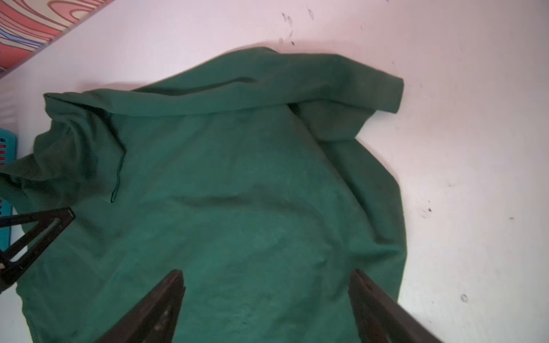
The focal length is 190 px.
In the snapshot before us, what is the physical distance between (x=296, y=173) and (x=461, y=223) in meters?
0.147

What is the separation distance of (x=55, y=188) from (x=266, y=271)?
1.292 ft

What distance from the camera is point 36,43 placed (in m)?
0.392

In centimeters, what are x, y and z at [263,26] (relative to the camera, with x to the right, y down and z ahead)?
(0.0, -16.4, 23.2)

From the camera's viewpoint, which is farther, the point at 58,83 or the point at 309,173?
the point at 58,83

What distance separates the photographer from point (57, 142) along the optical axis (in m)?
0.284

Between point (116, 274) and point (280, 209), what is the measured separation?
25.6cm

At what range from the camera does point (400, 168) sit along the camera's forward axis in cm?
18.2

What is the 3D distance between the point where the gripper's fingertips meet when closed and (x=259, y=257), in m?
0.125

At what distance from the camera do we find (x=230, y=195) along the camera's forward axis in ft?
0.744

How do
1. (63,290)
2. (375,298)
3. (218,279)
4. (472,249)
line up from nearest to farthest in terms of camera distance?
1. (375,298)
2. (472,249)
3. (218,279)
4. (63,290)

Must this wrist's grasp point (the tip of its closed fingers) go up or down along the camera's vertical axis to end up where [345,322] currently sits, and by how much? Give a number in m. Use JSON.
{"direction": "down", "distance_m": 0.085}

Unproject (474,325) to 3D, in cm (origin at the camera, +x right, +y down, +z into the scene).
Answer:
(17.7, 12.1, 16.1)

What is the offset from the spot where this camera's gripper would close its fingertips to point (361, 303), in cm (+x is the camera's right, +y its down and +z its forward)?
(4.3, 0.3, -1.1)

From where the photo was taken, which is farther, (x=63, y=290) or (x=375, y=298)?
(x=63, y=290)

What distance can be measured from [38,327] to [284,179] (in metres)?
0.504

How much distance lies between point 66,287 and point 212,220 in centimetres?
30.4

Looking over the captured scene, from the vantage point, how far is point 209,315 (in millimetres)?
232

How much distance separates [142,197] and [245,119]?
6.90 inches

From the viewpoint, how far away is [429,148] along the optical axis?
17.5 centimetres

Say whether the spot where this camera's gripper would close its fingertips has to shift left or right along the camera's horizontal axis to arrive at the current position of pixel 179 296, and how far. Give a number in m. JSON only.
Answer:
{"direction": "left", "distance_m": 0.039}

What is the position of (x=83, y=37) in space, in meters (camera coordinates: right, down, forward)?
(-0.311, -0.218, 0.333)

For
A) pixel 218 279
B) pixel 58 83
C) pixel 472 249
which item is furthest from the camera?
pixel 58 83

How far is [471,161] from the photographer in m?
0.166

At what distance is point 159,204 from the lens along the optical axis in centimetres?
25.7

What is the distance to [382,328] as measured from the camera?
0.229 feet

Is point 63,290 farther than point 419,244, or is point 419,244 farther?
point 63,290
